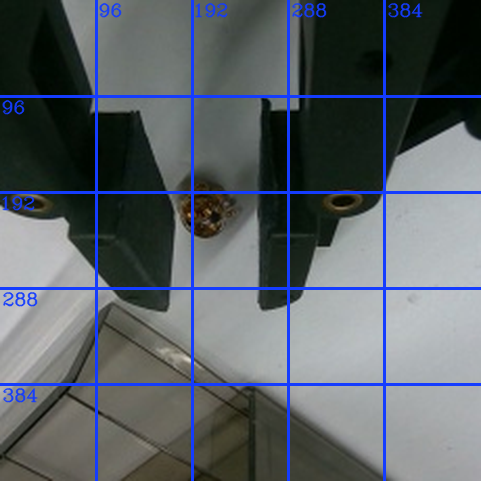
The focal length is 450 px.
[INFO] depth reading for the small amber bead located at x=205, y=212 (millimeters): 106
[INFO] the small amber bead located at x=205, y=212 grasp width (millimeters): 13
